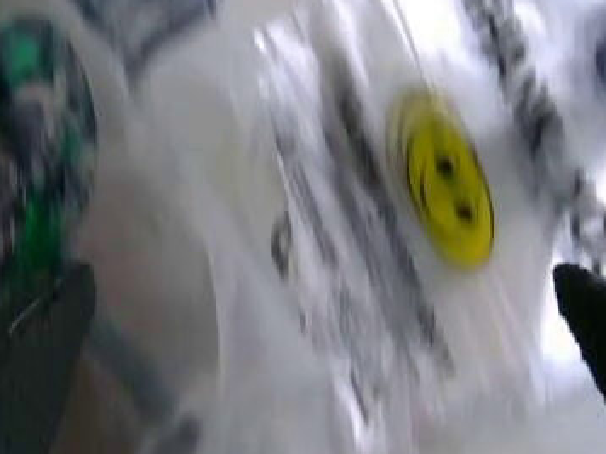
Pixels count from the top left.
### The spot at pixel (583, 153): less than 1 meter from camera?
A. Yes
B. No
A

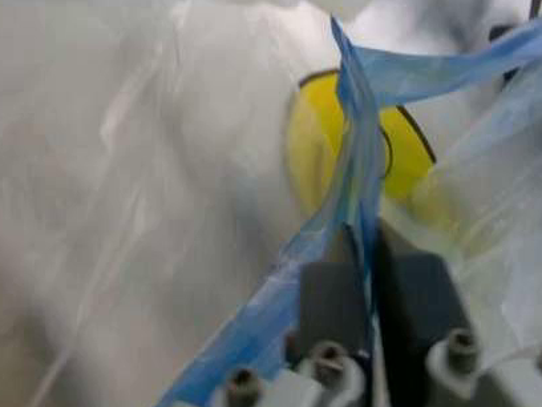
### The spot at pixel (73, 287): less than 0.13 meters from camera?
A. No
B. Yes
A

